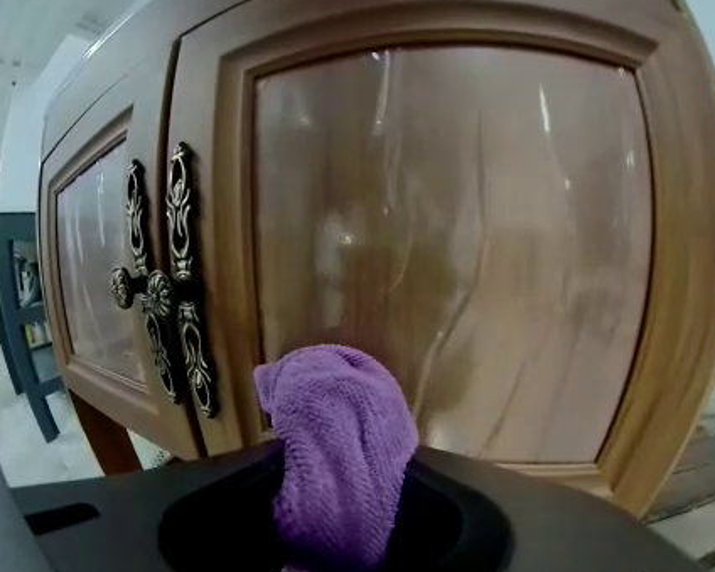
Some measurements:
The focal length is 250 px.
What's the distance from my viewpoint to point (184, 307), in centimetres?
11.0 centimetres
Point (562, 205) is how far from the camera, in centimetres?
7.9 centimetres
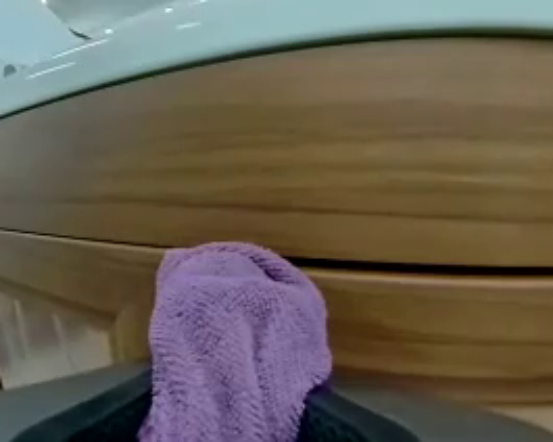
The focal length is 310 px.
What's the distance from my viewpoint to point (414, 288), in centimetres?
9.8 centimetres
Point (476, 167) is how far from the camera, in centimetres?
8.9 centimetres
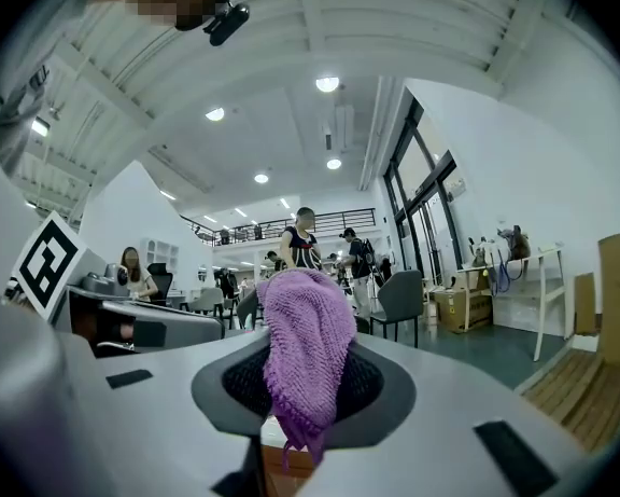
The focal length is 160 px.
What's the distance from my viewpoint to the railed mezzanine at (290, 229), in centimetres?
151.8 centimetres
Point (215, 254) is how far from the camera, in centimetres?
579.7 centimetres
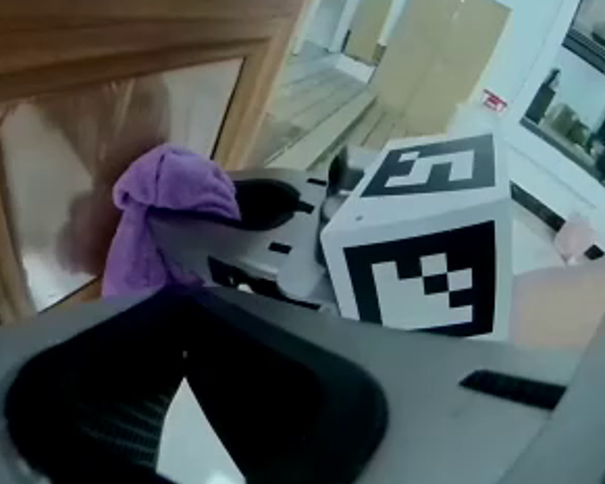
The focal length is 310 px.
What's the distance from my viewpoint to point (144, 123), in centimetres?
14.9 centimetres
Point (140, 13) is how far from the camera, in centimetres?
8.8 centimetres
